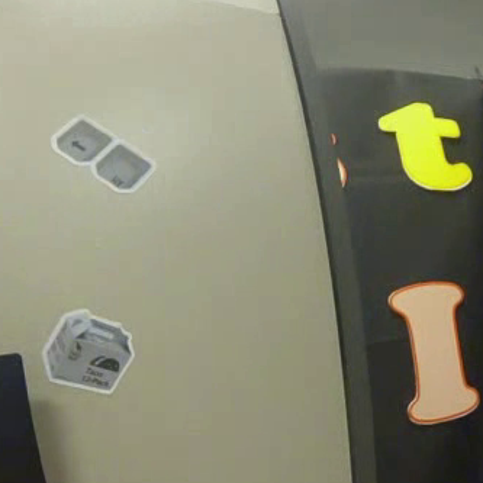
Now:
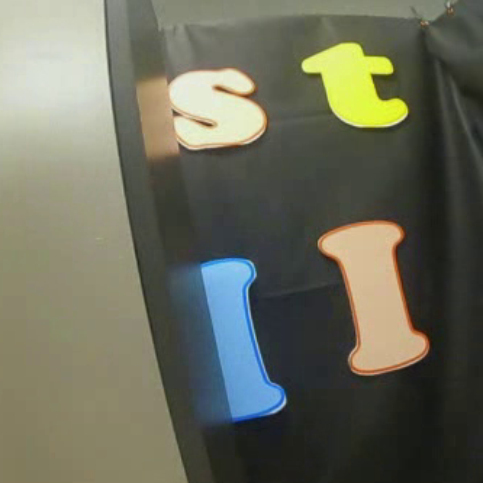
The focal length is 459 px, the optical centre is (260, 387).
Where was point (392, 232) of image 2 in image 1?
[454, 293]
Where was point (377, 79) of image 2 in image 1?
[446, 141]
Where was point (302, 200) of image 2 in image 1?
[374, 257]
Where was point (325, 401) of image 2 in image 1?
[385, 447]
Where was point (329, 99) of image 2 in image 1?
[402, 159]
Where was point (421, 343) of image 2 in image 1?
[472, 396]
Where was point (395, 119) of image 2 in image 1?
[460, 183]
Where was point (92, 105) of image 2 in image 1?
[301, 171]
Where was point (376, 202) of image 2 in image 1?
[441, 263]
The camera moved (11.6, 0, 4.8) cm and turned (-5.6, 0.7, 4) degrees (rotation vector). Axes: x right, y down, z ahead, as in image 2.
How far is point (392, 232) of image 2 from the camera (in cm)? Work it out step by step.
Same point in image 1: (454, 293)
Lens distortion: too large to triangulate
Estimated depth ≈ 77.5 cm
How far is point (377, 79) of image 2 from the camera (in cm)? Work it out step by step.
Same point in image 1: (446, 141)
Lens distortion: too large to triangulate
Estimated depth ≈ 74.1 cm
